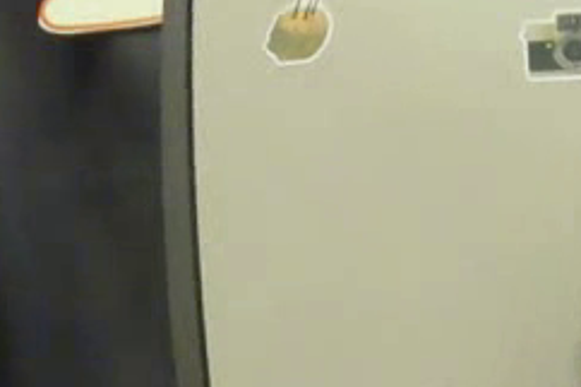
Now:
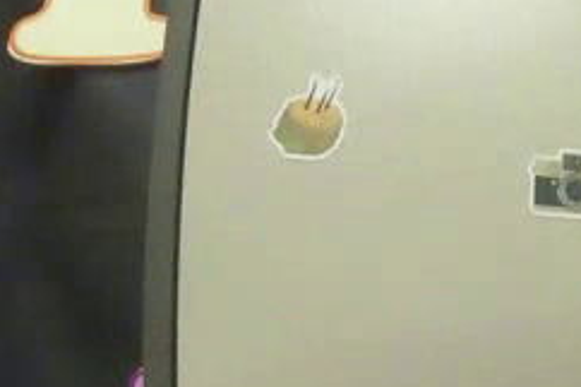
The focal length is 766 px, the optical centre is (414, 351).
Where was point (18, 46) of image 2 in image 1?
[47, 19]
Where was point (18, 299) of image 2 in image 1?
[75, 259]
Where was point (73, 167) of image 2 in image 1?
[111, 126]
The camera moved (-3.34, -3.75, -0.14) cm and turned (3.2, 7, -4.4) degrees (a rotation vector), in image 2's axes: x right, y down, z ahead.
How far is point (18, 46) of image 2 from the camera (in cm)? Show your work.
In image 1: (47, 19)
Lens distortion: too large to triangulate
Depth by eye ≈ 63.3 cm
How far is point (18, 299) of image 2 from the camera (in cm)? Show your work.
In image 1: (75, 259)
Lens distortion: too large to triangulate
Depth by eye ≈ 68.0 cm
